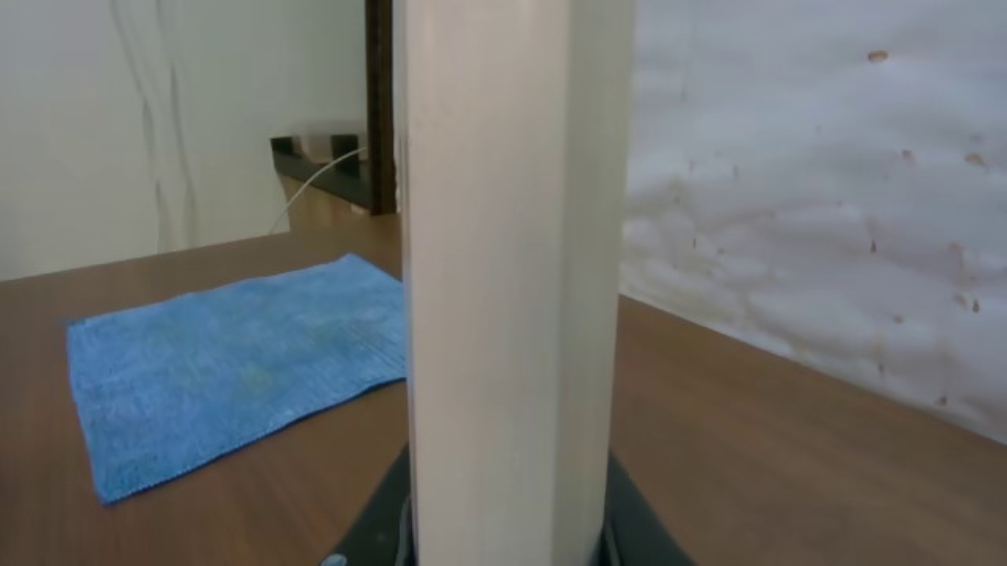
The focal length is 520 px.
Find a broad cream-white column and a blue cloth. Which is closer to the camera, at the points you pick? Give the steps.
Broad cream-white column: pixel (515, 68), depth ≈ 4.9 cm
Blue cloth: pixel (208, 367), depth ≈ 42.8 cm
Comparison: 4.9 < 42.8
Answer: broad cream-white column
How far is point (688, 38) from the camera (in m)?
0.470
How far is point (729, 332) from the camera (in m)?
0.490
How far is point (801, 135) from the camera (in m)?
0.411
